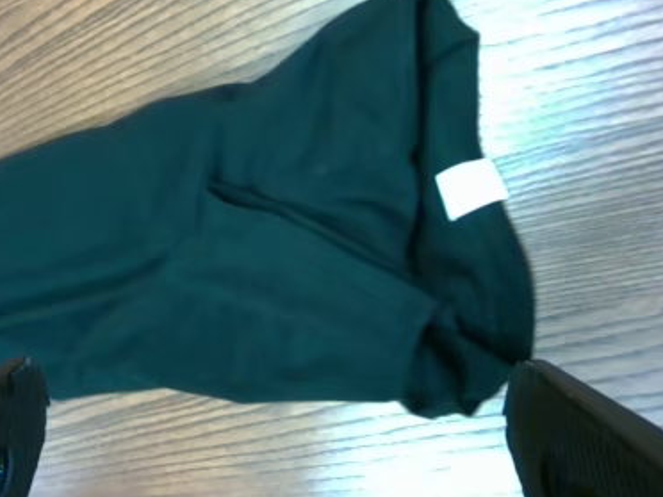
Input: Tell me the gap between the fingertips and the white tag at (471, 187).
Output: Looks like 252 mm.
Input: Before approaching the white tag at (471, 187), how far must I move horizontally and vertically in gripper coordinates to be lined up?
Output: Move the gripper 108 mm right and 67 mm down.
